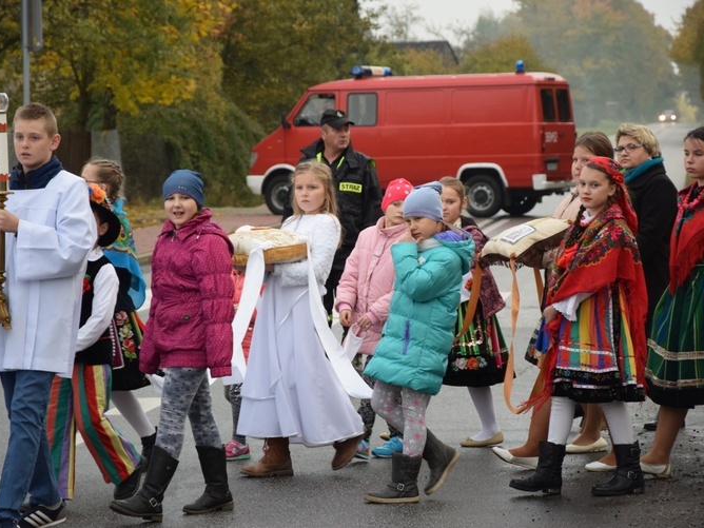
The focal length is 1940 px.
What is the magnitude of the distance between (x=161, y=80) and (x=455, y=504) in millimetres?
26816

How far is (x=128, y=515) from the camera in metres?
8.69

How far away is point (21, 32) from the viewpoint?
25013mm

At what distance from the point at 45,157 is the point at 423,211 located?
1.88 metres

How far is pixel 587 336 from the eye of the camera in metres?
9.29

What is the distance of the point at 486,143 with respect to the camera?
1444 inches

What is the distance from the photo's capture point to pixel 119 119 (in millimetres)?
46591

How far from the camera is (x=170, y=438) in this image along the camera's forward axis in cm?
874

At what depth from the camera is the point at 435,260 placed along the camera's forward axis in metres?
9.15

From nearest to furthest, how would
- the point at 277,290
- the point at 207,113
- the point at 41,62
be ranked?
the point at 277,290 < the point at 41,62 < the point at 207,113

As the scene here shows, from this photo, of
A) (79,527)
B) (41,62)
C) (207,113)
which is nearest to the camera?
(79,527)

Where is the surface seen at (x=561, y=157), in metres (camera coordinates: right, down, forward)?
(3.99, -2.03, 36.99)

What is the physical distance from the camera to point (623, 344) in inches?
367

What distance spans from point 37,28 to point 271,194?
14.3 m

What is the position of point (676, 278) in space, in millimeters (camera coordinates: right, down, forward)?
(1654, 75, 9909)

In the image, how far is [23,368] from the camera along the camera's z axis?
26.7 feet

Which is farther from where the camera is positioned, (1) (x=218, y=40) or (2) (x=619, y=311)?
(1) (x=218, y=40)

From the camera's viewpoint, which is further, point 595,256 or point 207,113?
point 207,113

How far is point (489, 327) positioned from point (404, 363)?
1820 mm

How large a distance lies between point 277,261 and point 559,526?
220cm

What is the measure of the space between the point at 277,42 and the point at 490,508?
4202 cm

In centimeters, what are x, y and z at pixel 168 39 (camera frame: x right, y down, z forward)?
(-330, -403, 3486)

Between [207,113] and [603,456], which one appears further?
[207,113]
